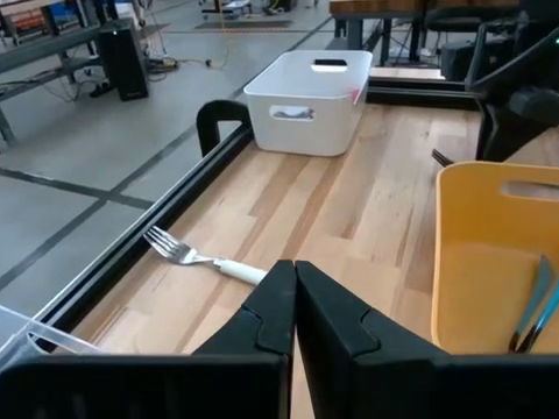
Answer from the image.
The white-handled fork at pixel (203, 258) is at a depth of 35 cm.
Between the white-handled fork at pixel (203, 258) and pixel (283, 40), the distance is 459 cm.
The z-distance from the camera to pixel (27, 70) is 343 cm.
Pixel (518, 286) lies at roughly 30 cm from the camera.
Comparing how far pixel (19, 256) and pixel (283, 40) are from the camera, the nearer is pixel (19, 256).
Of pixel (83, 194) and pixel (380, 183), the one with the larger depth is pixel (83, 194).
